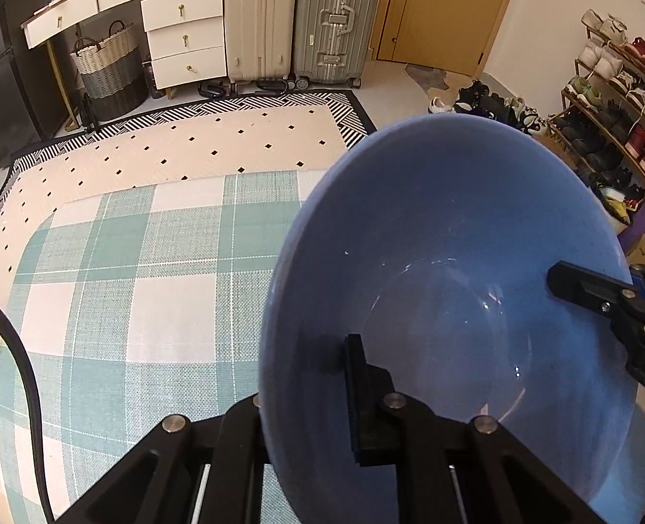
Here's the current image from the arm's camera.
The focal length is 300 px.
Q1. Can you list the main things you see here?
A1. Bowl, checked cloth, suitcases, drawers, basket, rug, shoes on a rack

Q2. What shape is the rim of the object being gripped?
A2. Round

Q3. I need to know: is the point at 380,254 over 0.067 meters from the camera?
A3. Yep

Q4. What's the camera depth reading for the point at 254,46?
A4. 1.209 meters

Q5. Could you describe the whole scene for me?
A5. Black gripper arms hold a glossy blue bowl above a surface covered with a green and white checked cloth. Behind it are a patterned rug, white drawers, a woven basket and two upright suitcases. A rack full of shoes stands at the right, near a wooden door.

